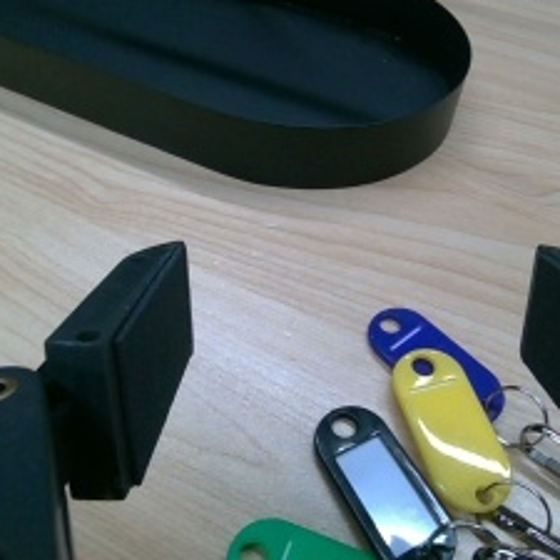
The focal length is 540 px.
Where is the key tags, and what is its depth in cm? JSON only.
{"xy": [434, 421], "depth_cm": 14.6}
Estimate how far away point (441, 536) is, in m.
0.129
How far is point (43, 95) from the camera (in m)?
0.240
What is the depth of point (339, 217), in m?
0.209
